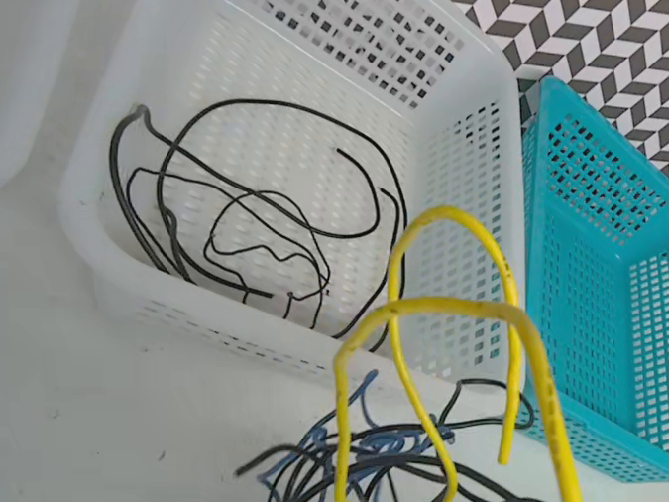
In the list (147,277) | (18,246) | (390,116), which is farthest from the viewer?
(390,116)

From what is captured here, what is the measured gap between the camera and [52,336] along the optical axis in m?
0.43

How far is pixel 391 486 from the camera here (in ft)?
1.57

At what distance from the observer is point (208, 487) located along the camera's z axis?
17.01 inches

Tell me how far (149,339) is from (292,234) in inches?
5.28

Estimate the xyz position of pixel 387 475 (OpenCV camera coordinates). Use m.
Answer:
(0.039, 0.150, 0.482)

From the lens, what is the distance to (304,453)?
445 mm

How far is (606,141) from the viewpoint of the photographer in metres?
0.67

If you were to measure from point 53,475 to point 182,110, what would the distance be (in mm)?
248

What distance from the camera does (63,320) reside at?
0.44m

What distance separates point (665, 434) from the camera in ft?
1.90

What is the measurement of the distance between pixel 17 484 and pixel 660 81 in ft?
2.00

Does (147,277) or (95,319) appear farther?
(95,319)

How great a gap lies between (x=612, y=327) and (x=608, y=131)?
0.676 ft

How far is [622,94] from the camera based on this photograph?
2.178 feet

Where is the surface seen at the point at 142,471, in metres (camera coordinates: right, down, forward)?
(-0.097, 0.116, 0.421)

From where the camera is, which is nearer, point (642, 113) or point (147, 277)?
point (147, 277)

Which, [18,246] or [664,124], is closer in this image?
[18,246]

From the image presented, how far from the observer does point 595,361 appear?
2.158 feet

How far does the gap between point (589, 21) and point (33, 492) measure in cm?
54.0

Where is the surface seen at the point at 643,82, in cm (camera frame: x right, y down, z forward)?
(31.9, -16.9, 64.8)

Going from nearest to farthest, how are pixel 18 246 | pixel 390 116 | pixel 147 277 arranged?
pixel 147 277
pixel 18 246
pixel 390 116

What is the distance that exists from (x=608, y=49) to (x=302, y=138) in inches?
12.02
